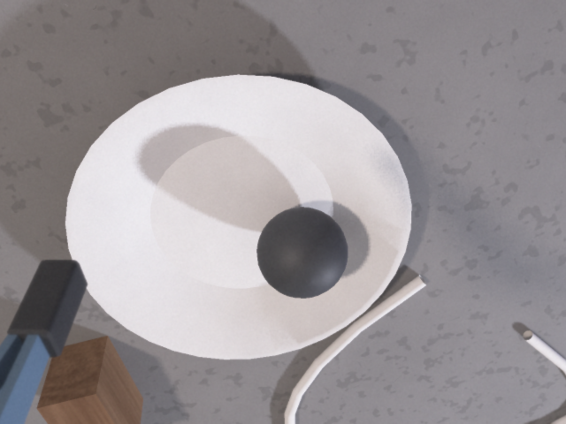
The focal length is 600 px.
The image puts the ball at (302,253) at a depth of 26.0 cm.
The image puts the block at (89,387) at a depth of 30.4 cm.
The image puts pixel (325,346) at a depth of 35.5 cm.
